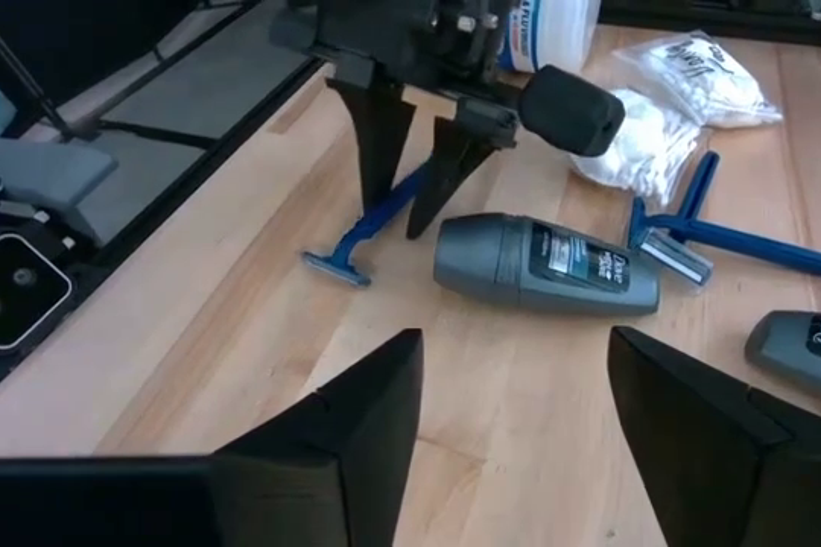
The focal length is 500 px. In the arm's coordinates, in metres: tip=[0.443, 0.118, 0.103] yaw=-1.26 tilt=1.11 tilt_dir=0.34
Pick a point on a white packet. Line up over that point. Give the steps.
White packet: pixel (651, 135)
Spot straight below the gripper: (525, 514)
Error right in the picture ≈ 0.094 m
Error up in the picture ≈ 0.214 m
Picture right, in the arm's axes = (cos(yaw), sin(yaw)) = (cos(-1.26), sin(-1.26)) = (0.306, -0.952)
Picture up, in the arm's axes = (-sin(yaw), cos(yaw)) = (0.952, 0.306)
Move = error right * picture right + error up * picture up = 0.094 * (0.306, -0.952) + 0.214 * (0.952, 0.306) = (0.232, -0.024) m
New position = tip + move = (0.443, 0.118) + (0.232, -0.024) = (0.675, 0.094) m
Distance to move = sqrt(0.232^2 + (-0.024)^2) = 0.233 m
Lined up before the move (within 0.02 m)? 0.233 >= 0.02, so no
